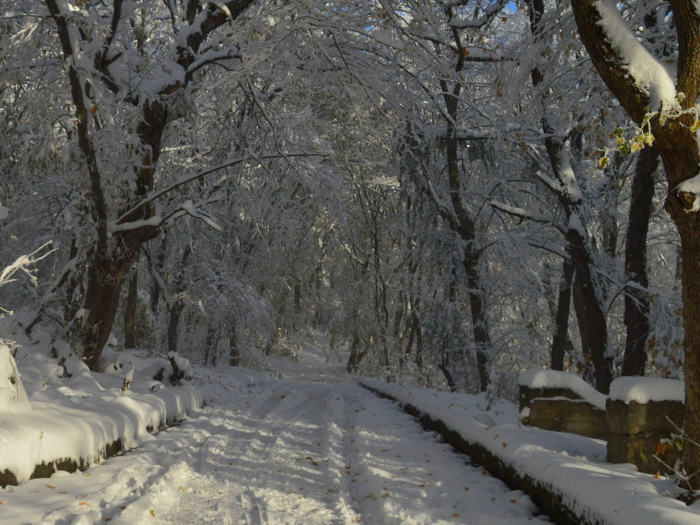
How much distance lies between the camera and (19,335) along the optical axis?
10753mm

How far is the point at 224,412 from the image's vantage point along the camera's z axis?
11248 millimetres

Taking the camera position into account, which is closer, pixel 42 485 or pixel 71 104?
pixel 42 485

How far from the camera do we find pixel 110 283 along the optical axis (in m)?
10.2

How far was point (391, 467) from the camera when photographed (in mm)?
6847

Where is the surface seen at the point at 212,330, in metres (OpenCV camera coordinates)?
(-5.58, 2.76, 24.37)

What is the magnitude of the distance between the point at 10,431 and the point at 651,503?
494cm

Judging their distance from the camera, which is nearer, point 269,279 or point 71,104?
point 71,104

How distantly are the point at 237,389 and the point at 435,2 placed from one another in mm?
11383

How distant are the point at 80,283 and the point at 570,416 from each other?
983 centimetres

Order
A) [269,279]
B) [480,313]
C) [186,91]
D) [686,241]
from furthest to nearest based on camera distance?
[269,279] → [480,313] → [186,91] → [686,241]

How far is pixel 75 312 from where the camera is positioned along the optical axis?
13256 millimetres

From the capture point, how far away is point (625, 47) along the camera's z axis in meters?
4.54

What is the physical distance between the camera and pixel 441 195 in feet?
55.4

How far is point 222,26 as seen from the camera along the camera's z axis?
1174 cm

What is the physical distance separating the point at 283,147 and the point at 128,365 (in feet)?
19.2

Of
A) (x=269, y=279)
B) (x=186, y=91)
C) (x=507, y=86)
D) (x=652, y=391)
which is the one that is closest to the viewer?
(x=652, y=391)

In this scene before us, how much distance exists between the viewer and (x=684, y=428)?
4612mm

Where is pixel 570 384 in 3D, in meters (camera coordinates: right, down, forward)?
(2.62, 1.45, 7.77)

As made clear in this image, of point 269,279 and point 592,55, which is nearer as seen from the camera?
point 592,55

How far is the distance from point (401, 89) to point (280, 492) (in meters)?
5.37

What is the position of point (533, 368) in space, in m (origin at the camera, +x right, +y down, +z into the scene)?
(2.23, 1.30, 7.90)

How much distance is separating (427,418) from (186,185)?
9960 millimetres
